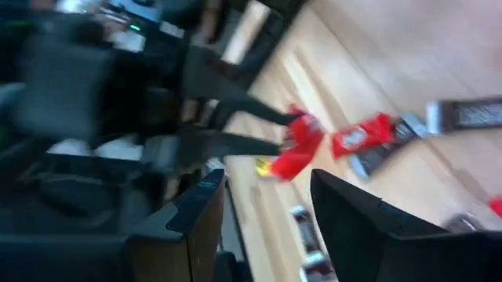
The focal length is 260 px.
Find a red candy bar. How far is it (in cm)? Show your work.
Position in the image: (369, 134)
Edge pixels: (358, 124), (365, 148)
Size in pixels = √((365 − 358)² + (148 − 124)²) = 25 px
Physical size ≈ 3.0 cm
Distance = focal length × physical size / size in pixels = 260 × 3.0 / 25 = 31.2 cm
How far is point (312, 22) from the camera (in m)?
0.419
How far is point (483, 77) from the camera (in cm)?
22.3
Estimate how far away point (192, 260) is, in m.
0.061
